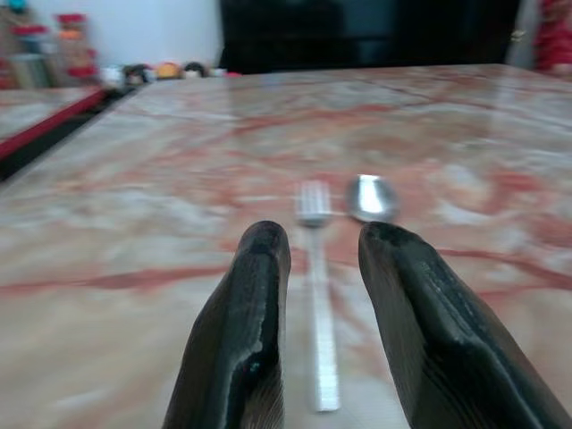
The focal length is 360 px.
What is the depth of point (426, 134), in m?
0.443
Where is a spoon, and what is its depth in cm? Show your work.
Position in the image: (372, 196)
Opposite edges: (347, 198), (396, 198)
Size in the image = 396 − 347 = 49 px
Real size ≈ 3.9 cm
Depth = focal length × real size / size in the image = 360 × 3.9 / 49 = 28.7 cm
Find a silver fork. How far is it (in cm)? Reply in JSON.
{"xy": [315, 269], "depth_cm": 23.0}
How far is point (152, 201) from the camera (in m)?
0.326
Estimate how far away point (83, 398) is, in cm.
16.7
